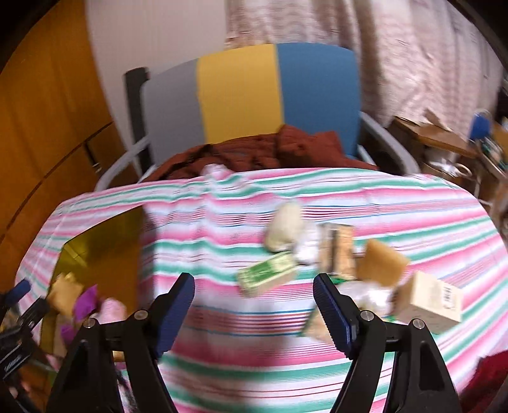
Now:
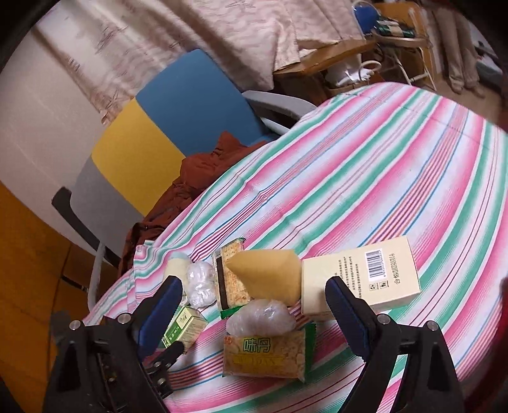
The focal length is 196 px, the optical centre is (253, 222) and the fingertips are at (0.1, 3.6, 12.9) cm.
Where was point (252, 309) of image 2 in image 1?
[374, 285]
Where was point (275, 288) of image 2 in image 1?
[390, 278]
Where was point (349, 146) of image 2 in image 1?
[438, 219]
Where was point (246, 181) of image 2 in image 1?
[364, 188]
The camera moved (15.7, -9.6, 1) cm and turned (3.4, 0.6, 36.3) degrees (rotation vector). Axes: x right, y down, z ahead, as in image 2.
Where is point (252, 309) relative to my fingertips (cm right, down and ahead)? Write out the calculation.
In image 1: (374, 285)
Lens distortion: too large to triangulate
Depth ≈ 17.6 cm
Right of the camera ≈ -0.1 cm
Down from the camera ≈ 8.4 cm
Offset = (right, down, depth) - fingertips = (-0.1, 8.4, 17.6) - (0.1, 3.6, 12.9) = (-0.2, 4.8, 4.7) cm
Is that point where the fingertips would close? no
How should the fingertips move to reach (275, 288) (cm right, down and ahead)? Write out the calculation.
In image 1: (390, 278)
Lens distortion: too large to triangulate
Depth ≈ 17.7 cm
Right of the camera ≈ 2.1 cm
Down from the camera ≈ 6.2 cm
Offset = (right, down, depth) - fingertips = (2.1, 6.2, 17.7) - (0.1, 3.6, 12.9) = (2.0, 2.6, 4.8) cm
Is that point where the fingertips would close? no
